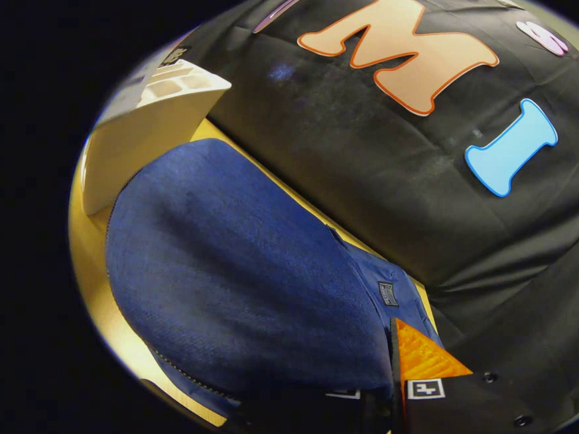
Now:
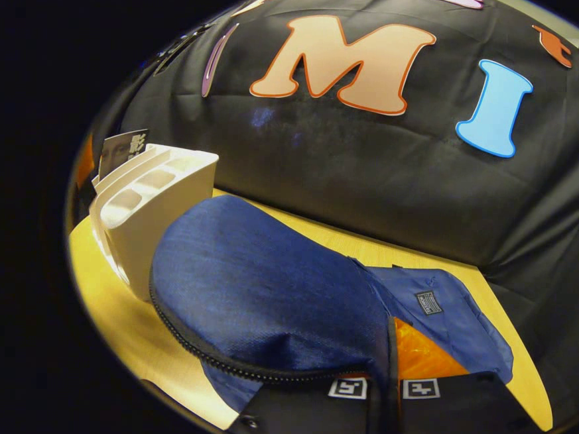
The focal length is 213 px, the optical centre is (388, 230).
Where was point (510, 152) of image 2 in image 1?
[504, 192]
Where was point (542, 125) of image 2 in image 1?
[545, 178]
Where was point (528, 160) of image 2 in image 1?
[516, 205]
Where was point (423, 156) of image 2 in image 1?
[422, 163]
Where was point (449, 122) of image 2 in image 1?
[463, 142]
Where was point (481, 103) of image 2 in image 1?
[501, 137]
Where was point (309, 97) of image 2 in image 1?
[347, 65]
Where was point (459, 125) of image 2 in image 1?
[471, 149]
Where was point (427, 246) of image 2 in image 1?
[383, 250]
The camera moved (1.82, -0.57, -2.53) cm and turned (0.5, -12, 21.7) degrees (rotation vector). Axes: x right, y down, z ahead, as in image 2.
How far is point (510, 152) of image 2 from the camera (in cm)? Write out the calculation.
Match in image 1: (504, 192)
Lens distortion: too large to triangulate
Depth ≈ 44.0 cm
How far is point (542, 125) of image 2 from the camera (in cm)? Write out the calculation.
Match in image 1: (545, 178)
Lens distortion: too large to triangulate
Depth ≈ 40.0 cm
